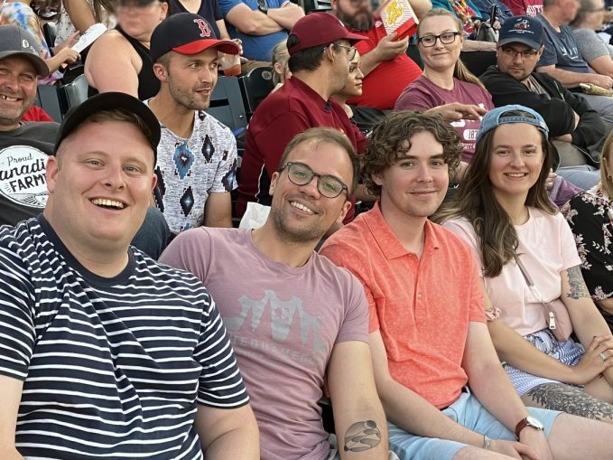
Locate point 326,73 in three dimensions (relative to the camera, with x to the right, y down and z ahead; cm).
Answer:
(8, -64, 376)

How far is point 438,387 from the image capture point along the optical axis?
274 cm

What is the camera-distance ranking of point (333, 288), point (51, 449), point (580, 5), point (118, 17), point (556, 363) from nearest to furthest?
point (51, 449)
point (333, 288)
point (556, 363)
point (118, 17)
point (580, 5)

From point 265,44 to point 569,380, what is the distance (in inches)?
137

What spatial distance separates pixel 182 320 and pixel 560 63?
567 cm

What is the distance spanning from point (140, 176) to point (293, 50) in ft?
6.37

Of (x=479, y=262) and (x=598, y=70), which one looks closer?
(x=479, y=262)

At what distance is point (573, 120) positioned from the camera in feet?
17.5

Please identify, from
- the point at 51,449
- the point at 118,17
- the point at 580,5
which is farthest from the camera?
the point at 580,5

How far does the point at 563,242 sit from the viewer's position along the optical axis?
134 inches

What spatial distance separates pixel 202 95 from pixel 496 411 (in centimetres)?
156

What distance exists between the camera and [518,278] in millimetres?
3224

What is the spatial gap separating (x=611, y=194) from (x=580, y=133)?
5.57ft

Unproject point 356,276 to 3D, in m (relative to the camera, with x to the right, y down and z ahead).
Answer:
(0.14, 0.14, 2.68)

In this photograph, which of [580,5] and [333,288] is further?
[580,5]

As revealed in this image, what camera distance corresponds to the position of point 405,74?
493cm

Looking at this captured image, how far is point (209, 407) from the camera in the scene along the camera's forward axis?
207 centimetres

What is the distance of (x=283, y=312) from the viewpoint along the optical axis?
7.89 feet

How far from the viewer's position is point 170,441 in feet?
6.20

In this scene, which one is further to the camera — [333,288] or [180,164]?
[180,164]

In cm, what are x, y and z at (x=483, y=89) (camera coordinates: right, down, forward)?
(93, -74, 488)

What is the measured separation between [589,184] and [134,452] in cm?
331

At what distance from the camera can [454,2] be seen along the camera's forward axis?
7731 mm
